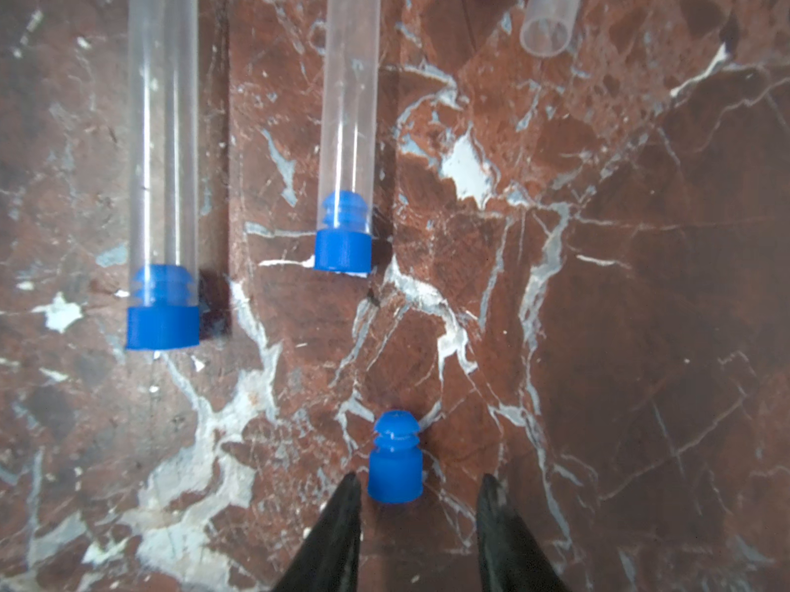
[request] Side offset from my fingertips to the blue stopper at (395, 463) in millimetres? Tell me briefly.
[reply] 6 millimetres left, roughly.
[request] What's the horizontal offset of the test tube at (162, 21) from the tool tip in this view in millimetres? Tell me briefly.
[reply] Best guess: 72 millimetres left.
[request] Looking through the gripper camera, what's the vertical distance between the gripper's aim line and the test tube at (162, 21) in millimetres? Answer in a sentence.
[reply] Offset is 111 millimetres up.
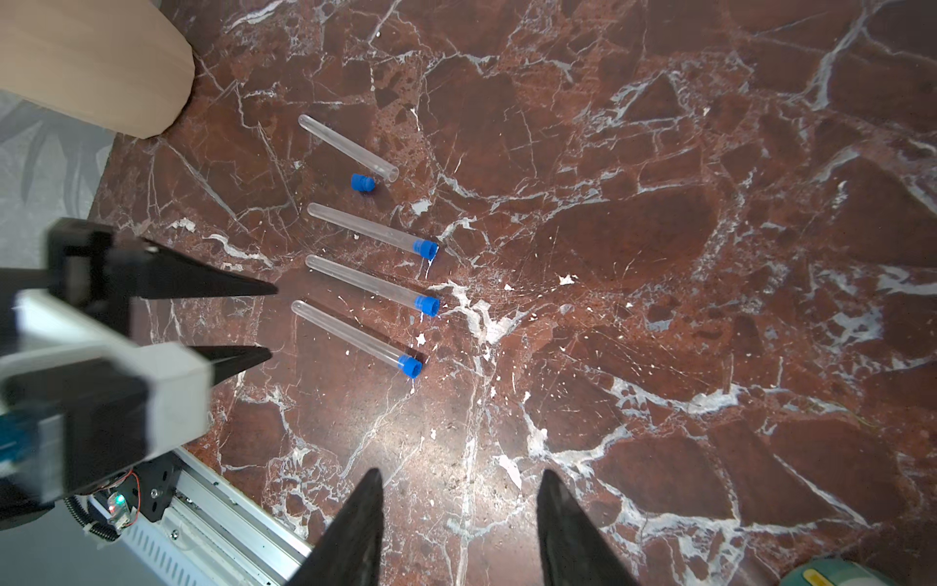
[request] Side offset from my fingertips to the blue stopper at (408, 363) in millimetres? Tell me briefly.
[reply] 48 millimetres left, roughly.
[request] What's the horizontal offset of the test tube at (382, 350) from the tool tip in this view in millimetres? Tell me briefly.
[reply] Best guess: 78 millimetres left.
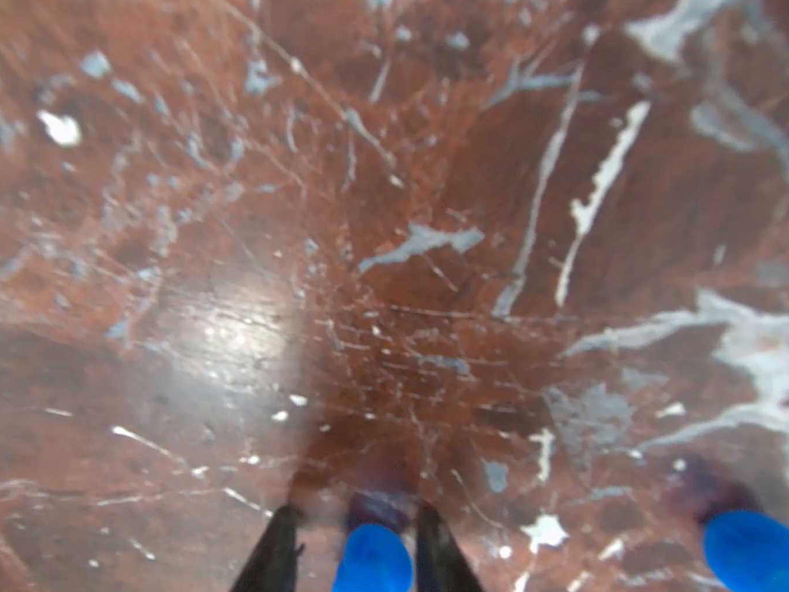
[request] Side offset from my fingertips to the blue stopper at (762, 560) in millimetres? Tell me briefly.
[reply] 80 millimetres right, roughly.
